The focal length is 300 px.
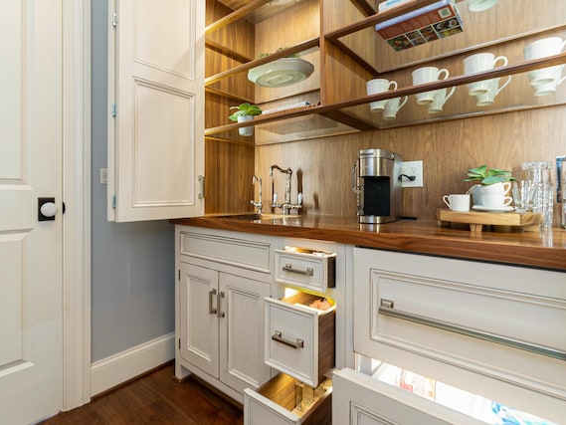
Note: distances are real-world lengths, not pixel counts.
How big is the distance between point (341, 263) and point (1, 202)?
1465 mm

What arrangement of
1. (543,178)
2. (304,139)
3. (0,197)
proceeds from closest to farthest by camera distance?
(543,178), (0,197), (304,139)

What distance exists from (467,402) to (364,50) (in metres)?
1.53

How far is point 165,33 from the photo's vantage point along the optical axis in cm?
145

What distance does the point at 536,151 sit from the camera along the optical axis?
117 centimetres

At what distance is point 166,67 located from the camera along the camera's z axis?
145 centimetres

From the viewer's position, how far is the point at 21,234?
4.47 feet

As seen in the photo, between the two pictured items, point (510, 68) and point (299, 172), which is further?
point (299, 172)

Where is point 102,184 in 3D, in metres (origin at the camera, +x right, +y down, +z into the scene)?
(-0.96, -0.15, 1.59)

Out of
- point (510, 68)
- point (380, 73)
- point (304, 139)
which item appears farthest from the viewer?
point (304, 139)

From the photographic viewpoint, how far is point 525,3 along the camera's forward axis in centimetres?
120

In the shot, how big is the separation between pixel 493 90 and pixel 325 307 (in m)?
1.06

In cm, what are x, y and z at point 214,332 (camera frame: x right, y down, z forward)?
(-34, 59, 147)

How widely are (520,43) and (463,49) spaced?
8.2 inches

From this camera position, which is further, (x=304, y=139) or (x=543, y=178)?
(x=304, y=139)

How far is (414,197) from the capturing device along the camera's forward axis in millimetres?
1477

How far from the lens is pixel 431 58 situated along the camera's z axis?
55.3 inches

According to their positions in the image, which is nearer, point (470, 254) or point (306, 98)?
point (470, 254)

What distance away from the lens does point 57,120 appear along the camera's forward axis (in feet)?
4.74

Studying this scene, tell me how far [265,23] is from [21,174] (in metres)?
1.75

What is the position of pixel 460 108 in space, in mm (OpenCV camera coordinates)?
(763, -446, 1278)

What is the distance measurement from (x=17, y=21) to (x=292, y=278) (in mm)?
1635

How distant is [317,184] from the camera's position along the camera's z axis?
71.5 inches
